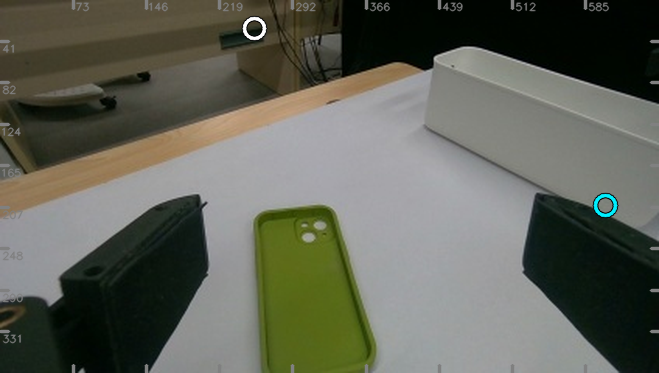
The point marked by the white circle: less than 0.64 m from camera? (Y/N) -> N
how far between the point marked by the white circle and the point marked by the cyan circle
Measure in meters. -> 1.482 m
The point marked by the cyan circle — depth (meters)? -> 0.332 m
